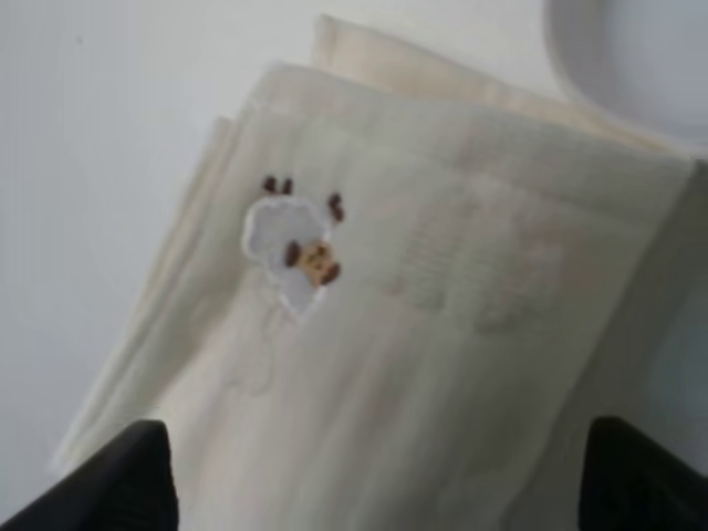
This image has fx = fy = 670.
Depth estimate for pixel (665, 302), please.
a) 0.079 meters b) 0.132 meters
b) 0.132 meters
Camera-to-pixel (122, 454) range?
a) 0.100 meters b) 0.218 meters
a) 0.100 meters
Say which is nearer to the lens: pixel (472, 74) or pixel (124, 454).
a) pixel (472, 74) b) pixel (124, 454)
b) pixel (124, 454)
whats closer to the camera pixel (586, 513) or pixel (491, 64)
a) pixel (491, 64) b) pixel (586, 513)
b) pixel (586, 513)
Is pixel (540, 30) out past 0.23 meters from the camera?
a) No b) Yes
a) No
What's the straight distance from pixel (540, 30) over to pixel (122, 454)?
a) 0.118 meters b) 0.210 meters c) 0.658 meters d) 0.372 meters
a) 0.118 meters
